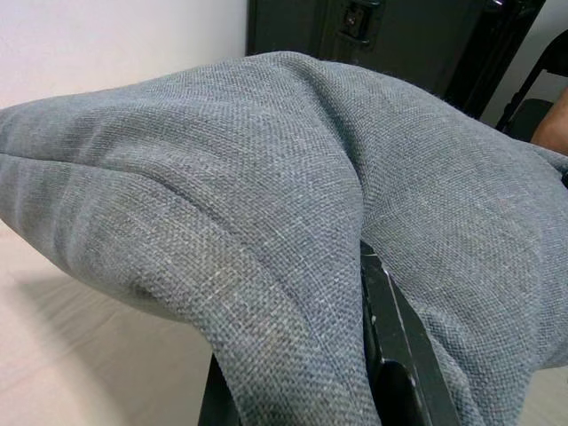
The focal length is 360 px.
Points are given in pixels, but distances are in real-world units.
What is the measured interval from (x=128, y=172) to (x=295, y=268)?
1.78 inches

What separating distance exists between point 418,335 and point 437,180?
0.063 m

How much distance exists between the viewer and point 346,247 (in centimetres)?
7.1

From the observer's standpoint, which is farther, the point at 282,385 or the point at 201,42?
the point at 201,42

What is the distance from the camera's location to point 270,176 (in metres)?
0.073

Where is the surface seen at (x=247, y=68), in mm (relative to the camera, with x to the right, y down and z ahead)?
(-13, -48, 120)

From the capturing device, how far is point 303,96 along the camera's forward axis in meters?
0.115

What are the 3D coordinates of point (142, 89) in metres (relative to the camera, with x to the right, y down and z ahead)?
(-0.050, -0.043, 0.125)

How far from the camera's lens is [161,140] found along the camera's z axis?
87mm

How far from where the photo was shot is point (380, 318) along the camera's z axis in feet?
0.223

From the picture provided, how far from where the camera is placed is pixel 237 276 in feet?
0.200

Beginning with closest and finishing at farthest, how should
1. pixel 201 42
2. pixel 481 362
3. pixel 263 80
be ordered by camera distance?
pixel 481 362 → pixel 263 80 → pixel 201 42

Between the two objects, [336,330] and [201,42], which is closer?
[336,330]

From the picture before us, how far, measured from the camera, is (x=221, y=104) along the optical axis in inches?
3.73

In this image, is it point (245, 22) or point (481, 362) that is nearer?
point (481, 362)

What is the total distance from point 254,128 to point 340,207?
2.7cm

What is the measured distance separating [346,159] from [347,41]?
898 millimetres

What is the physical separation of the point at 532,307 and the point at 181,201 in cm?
8.7

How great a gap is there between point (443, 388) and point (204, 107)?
0.079 meters

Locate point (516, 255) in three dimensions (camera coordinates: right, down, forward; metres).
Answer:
(0.064, 0.012, 0.098)

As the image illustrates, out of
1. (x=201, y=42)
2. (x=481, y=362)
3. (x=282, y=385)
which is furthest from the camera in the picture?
(x=201, y=42)

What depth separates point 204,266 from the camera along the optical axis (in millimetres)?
62

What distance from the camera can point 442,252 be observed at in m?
0.097
